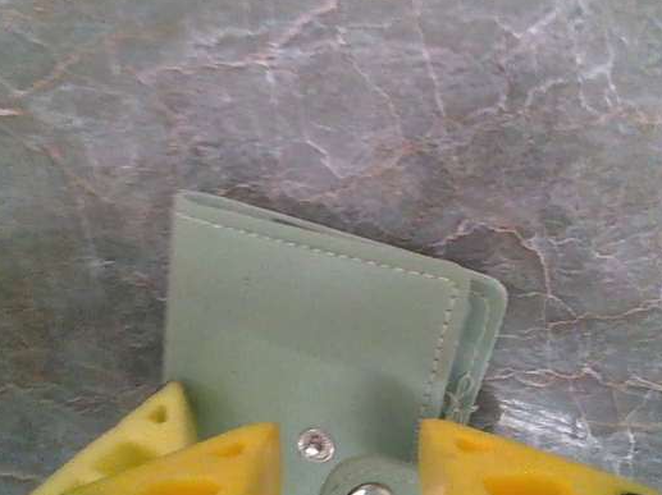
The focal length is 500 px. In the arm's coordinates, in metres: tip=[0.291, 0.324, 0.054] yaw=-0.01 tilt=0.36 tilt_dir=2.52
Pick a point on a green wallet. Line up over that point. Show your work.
Green wallet: pixel (305, 325)
Going straight down, the gripper lands at: (379, 378)
Error right in the picture ≈ -0.017 m
Error up in the picture ≈ 0.012 m
Picture right, in the arm's axes = (cos(yaw), sin(yaw)) = (cos(-0.01), sin(-0.01)) = (1.000, -0.010)
Picture up, in the arm's axes = (-sin(yaw), cos(yaw)) = (0.010, 1.000)
Move = error right × picture right + error up × picture up = -0.017 × (1.000, -0.010) + 0.012 × (0.010, 1.000) = (-0.017, 0.012) m
Target = tip + move = (0.291, 0.324) + (-0.017, 0.012) = (0.274, 0.336) m
Distance to move = √((-0.017)² + 0.012²) = 0.021 m
Already lined up (within 0.02 m)? 0.021 ≥ 0.02, so no
